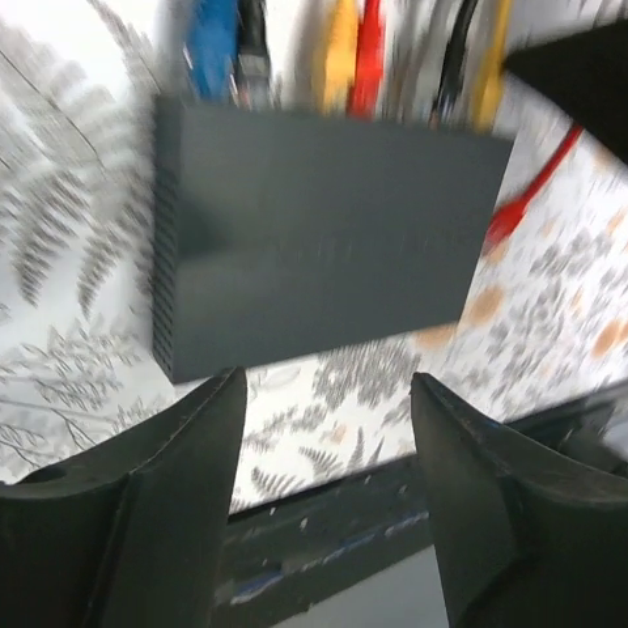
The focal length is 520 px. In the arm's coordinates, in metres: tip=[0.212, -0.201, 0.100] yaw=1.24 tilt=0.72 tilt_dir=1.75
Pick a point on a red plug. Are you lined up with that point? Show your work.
Red plug: at (372, 29)
Going straight down, the gripper lands at: (236, 306)
Gap right in the picture ≈ 0.066 m
Gap up in the picture ≈ 0.087 m
Picture right, in the arm's axes = (cos(yaw), sin(yaw)) = (cos(1.24), sin(1.24)) = (0.325, 0.946)
Picture up, in the arm's axes = (-sin(yaw), cos(yaw)) = (-0.946, 0.325)
Move = gap right × picture right + gap up × picture up = 0.066 × (0.325, 0.946) + 0.087 × (-0.946, 0.325) = (-0.061, 0.091) m
Target = tip + move = (0.212, -0.201) + (-0.061, 0.091) = (0.151, -0.110) m
Distance to move = √((-0.061)² + 0.091²) = 0.110 m
Lined up (within 0.02 m)? 0.110 ≥ 0.02, so no
